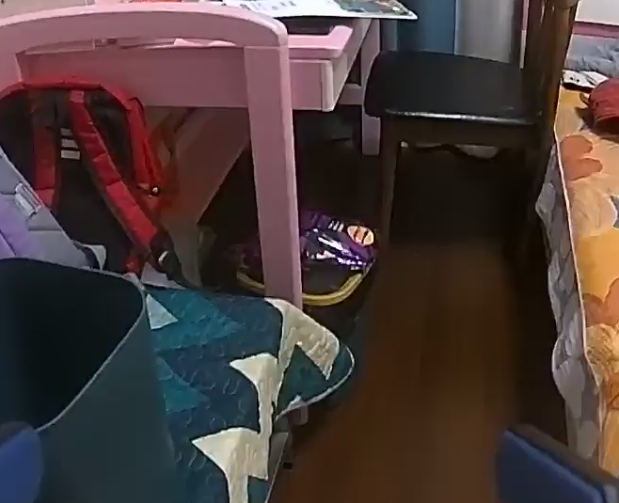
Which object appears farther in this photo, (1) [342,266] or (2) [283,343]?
(1) [342,266]

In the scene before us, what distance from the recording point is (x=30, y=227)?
2.954ft

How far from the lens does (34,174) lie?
1.030m

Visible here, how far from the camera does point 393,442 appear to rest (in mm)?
1285

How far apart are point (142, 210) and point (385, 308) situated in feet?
2.441

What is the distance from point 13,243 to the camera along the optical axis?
0.851 metres

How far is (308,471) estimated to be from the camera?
4.077 feet

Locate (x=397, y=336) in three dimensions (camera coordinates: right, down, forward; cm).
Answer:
(19.5, 18.7, 153.6)

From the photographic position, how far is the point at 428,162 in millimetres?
2181

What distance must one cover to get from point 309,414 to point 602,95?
3.046 feet

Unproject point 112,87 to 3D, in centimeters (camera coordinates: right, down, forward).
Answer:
(-28.9, -24.3, 98.4)

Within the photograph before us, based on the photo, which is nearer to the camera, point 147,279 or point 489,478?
point 147,279

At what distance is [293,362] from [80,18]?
62.0 cm

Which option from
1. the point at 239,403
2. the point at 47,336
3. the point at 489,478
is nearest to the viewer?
the point at 47,336

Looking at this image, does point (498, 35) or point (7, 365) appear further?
point (498, 35)

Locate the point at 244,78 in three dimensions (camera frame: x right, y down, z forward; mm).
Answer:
(-91, -245, 968)

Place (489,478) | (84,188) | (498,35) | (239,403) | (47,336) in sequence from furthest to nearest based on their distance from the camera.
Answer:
1. (498,35)
2. (489,478)
3. (84,188)
4. (239,403)
5. (47,336)

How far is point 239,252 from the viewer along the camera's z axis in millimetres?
1243

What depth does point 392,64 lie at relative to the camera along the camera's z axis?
5.697 ft

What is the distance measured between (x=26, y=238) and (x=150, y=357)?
1.168 feet

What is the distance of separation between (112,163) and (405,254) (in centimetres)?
95.7

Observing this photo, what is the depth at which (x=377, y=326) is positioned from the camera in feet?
5.129

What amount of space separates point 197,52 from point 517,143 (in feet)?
2.735
